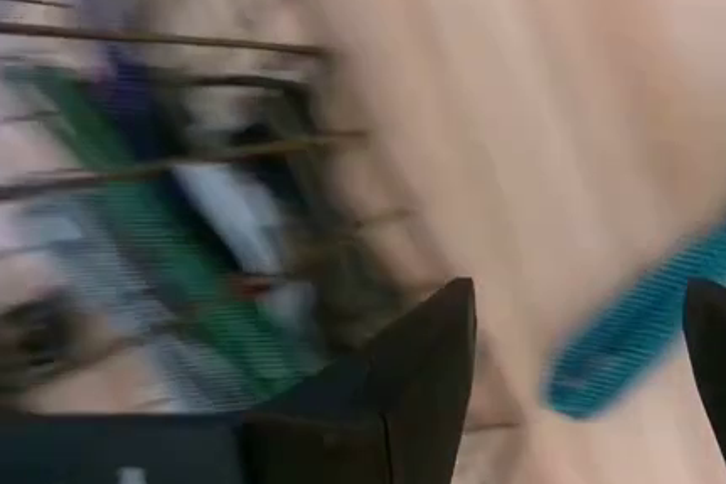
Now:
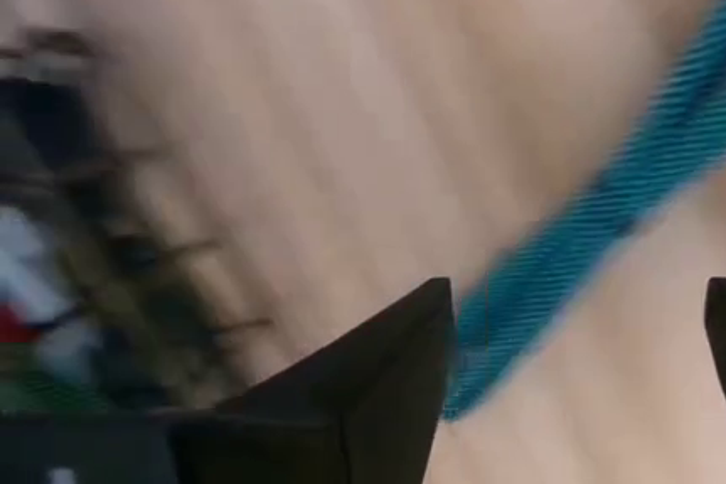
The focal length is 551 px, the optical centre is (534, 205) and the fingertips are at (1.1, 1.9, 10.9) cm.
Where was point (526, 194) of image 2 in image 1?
[666, 218]
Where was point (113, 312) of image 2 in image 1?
[320, 268]
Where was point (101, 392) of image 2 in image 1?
[304, 341]
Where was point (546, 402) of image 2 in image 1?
[665, 408]
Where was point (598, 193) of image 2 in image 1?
out of view
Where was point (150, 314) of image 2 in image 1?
[348, 273]
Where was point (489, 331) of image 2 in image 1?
[617, 341]
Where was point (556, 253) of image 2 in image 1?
[690, 273]
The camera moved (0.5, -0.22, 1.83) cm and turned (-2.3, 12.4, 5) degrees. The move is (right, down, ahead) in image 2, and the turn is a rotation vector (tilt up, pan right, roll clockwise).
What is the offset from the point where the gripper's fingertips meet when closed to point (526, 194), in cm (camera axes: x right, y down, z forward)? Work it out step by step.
Same point in image 1: (666, 218)
Lens distortion: small
Corrected for the turn = (666, 218) rotated by (2.3, -12.4, -5) degrees = (544, 190)
Parallax in x = 544 - 526 = 18 px
Pixels from centre = 544 - 534 = 10 px
Depth = (focal length * move right - pixels from centre * move ahead) / parallax = (551 * 0.5 - 10 * 1.83) / 18 = (275.5 - 18.3) / 18 = 257.2 / 18 = 14.3 cm
Right of the camera = (x - centre x) * depth / focal length = (526 - 534) * 14.3 / 551 = -0.2 cm
Down from the camera = (y - centre y) * depth / focal length = (194 - 205) * 14.3 / 551 = -0.3 cm
From the fingertips = (right, down, depth) - fingertips = (-0.2, -0.3, 14.3) - (1.1, 1.9, 10.9) = (-1.3, -2.2, 3.4) cm
Is that point where the fingertips would close? no
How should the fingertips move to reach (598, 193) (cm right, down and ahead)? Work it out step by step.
Same point in image 1: out of view, so can't triangulate
Estimated depth ~ 12.6 cm
Right of the camera = (x - centre x) * depth / focal length = (598 - 534) * 12.6 / 551 = 1.5 cm
Down from the camera = (y - centre y) * depth / focal length = (193 - 205) * 12.6 / 551 = -0.3 cm
From the fingertips = (right, down, depth) - fingertips = (1.5, -0.3, 12.6) - (1.1, 1.9, 10.9) = (0.4, -2.2, 1.7) cm
Is that point where the fingertips would close? no
